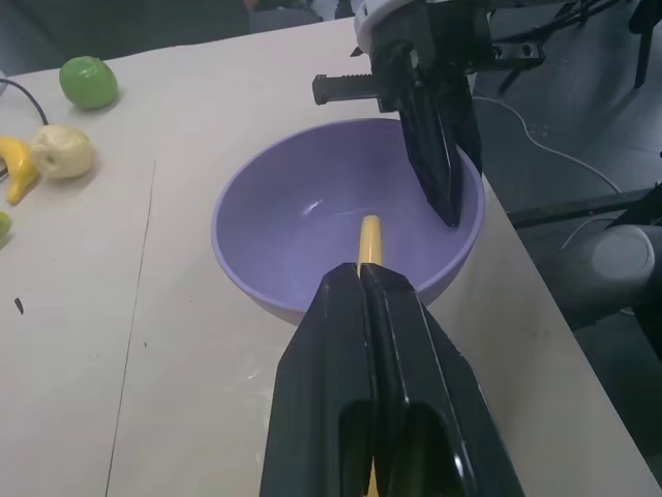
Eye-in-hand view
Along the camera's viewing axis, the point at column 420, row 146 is 215 millimeters out.
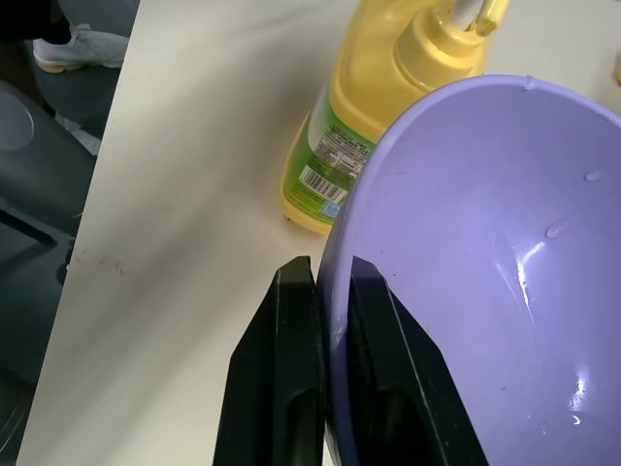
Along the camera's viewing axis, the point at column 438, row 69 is 138 millimeters out.
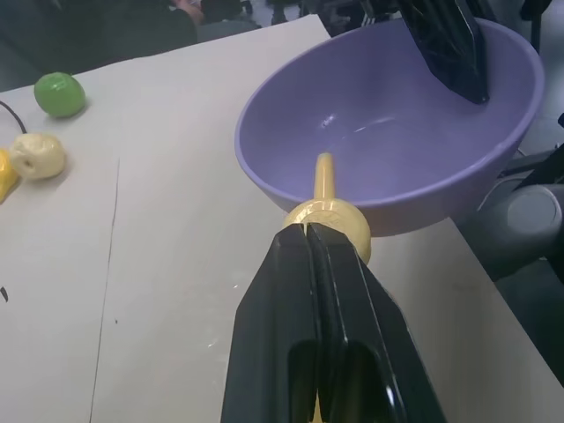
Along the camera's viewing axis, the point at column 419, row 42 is 188 millimeters out.
